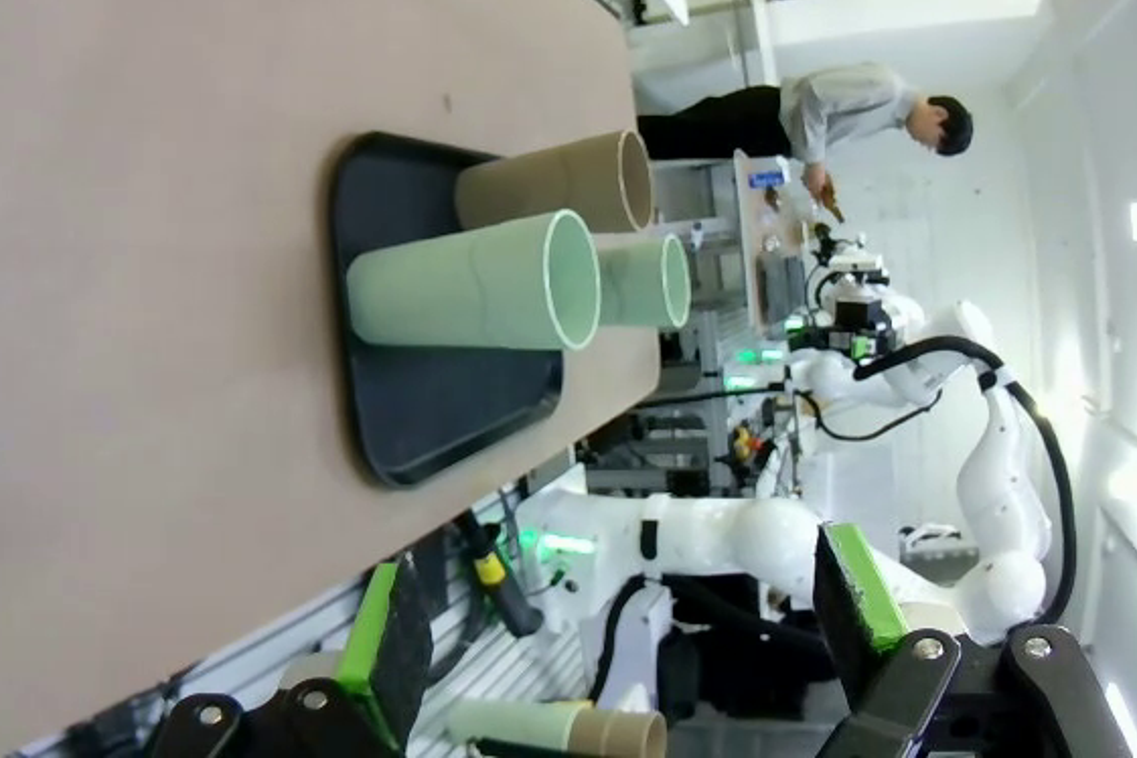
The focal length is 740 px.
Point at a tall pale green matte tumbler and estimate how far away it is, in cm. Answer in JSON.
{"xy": [515, 282], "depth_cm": 42.9}
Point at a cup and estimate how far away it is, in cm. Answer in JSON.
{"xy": [596, 179], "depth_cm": 57.3}
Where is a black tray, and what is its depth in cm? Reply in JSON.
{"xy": [426, 408], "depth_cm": 56.7}
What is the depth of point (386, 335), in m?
0.486
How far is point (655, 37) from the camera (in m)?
4.195
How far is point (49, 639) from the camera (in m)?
0.251
